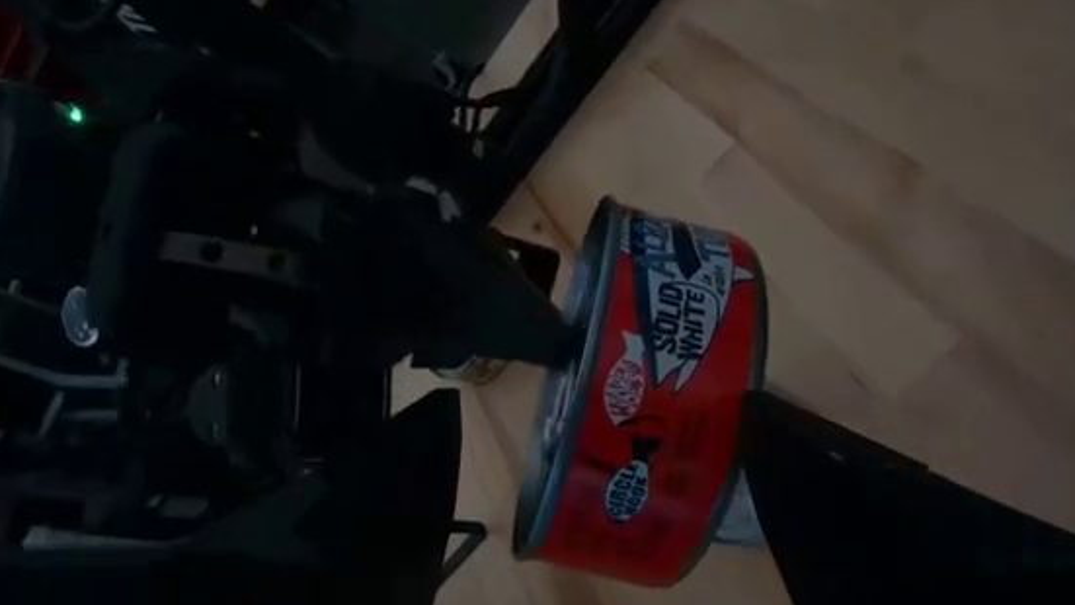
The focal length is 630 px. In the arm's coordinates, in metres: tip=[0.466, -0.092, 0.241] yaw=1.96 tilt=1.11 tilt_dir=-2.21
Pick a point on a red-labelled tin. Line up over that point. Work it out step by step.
Red-labelled tin: pixel (629, 486)
Spot straight below the gripper: (731, 462)
Error right in the image ≈ -0.019 m
Error up in the image ≈ -0.003 m
Image right, in the arm's axes = (cos(yaw), sin(yaw)) = (cos(1.96), sin(1.96)) = (-0.379, 0.925)
Image up, in the arm's axes = (-sin(yaw), cos(yaw)) = (-0.925, -0.379)
Move = error right × image right + error up × image up = -0.019 × (-0.379, 0.925) + (-0.003) × (-0.925, -0.379) = (0.010, -0.016) m
New position = tip + move = (0.466, -0.092) + (0.010, -0.016) = (0.476, -0.108) m
Length of the move = √(0.010² + (-0.016)²) = 0.019 m
Already lined up (within 0.02 m)? 0.019 < 0.02, so yes
